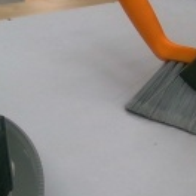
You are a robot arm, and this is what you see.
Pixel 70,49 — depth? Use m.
0.404 metres, roughly.
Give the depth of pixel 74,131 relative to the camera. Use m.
0.277 metres, roughly.
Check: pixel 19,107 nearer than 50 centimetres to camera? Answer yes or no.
yes
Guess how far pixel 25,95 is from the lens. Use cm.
Estimated at 31.4 centimetres.
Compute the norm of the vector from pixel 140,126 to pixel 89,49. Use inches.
It's about 6.1 inches.
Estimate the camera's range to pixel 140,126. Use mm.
Approximately 291 millimetres.
